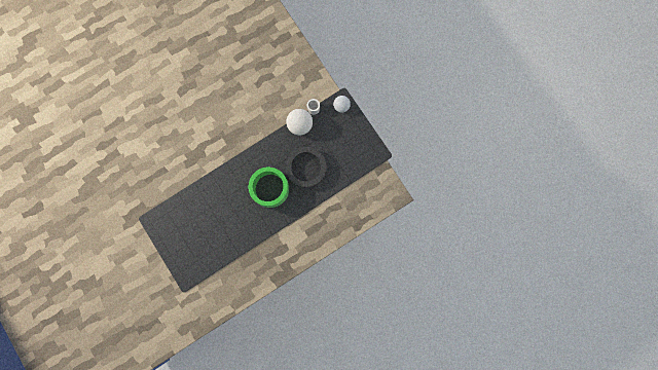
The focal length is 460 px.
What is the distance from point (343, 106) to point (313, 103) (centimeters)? 9
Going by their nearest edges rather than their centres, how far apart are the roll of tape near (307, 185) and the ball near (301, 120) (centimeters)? 3
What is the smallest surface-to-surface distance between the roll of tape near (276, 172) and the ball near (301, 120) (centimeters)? 10
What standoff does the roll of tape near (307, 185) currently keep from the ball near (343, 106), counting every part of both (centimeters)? 12
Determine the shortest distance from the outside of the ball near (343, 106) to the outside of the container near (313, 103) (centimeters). 4
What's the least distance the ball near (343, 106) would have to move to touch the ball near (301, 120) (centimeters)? 7
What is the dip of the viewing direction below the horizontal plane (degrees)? 82
